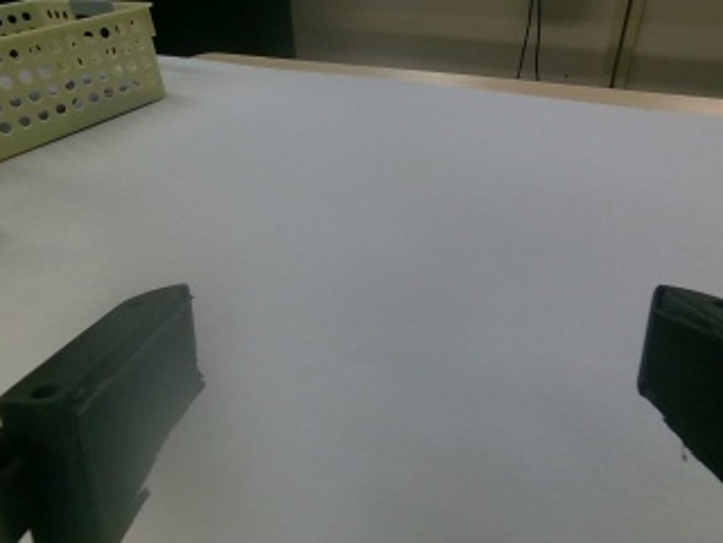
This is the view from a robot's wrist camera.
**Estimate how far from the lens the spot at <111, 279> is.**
Around 25.0 centimeters.

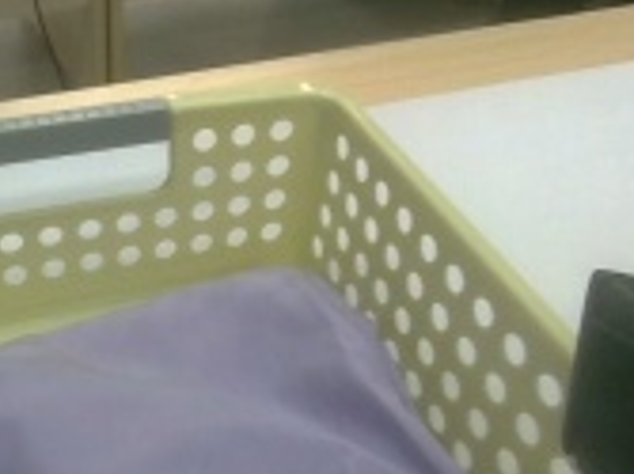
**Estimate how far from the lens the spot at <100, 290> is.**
Around 31.8 centimeters.

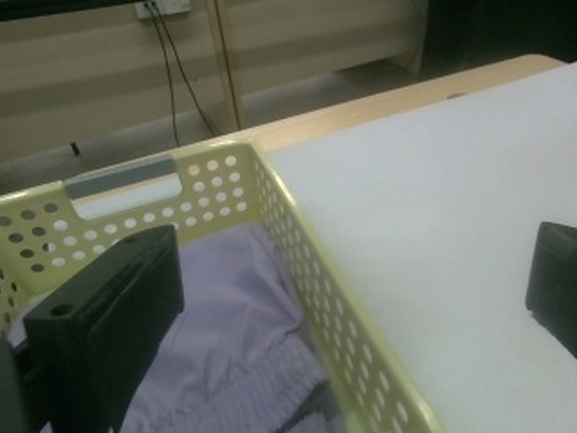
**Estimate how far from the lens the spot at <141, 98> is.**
Around 139.4 centimeters.

